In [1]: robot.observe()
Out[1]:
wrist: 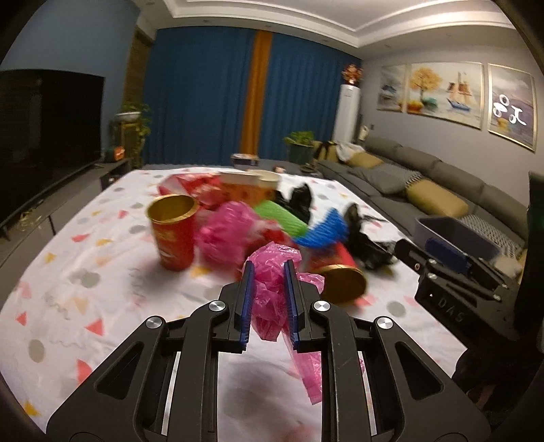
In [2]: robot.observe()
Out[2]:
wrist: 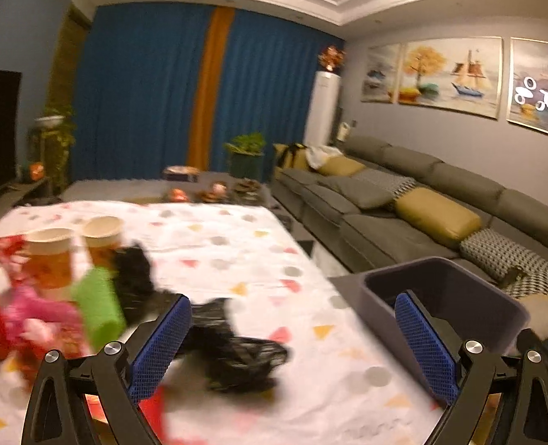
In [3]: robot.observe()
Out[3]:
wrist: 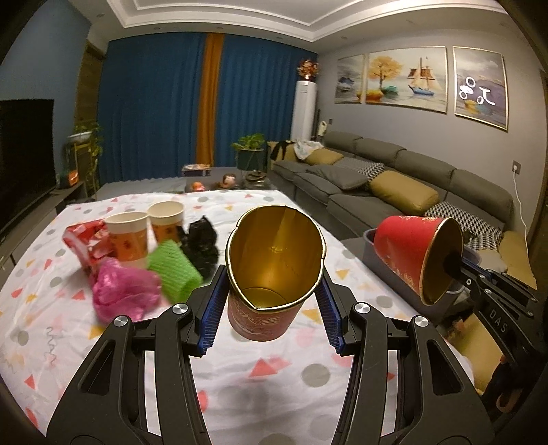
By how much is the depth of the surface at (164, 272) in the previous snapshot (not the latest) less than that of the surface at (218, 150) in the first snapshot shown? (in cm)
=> 281.6 centimetres
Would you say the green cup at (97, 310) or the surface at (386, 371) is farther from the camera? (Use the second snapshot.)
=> the surface at (386, 371)
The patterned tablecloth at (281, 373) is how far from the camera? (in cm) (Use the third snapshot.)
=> 17.7 centimetres
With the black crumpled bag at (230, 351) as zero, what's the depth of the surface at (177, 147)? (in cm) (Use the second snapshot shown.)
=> 277.5 centimetres
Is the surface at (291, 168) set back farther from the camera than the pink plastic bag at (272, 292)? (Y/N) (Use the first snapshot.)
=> Y
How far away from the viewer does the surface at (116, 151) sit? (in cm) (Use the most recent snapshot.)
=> 244.2 centimetres
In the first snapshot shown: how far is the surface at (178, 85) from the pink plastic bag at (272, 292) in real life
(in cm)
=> 354.6 centimetres
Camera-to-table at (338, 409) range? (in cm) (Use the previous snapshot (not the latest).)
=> 18.9 centimetres
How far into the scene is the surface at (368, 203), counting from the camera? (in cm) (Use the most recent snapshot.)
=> 152.5 centimetres
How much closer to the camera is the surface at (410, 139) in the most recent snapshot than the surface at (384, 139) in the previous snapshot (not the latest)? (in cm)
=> 74.8 centimetres
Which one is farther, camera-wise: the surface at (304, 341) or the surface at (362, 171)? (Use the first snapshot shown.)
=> the surface at (362, 171)
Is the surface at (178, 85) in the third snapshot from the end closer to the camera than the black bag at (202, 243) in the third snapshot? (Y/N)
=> N
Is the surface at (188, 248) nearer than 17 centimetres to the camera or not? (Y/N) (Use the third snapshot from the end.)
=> N
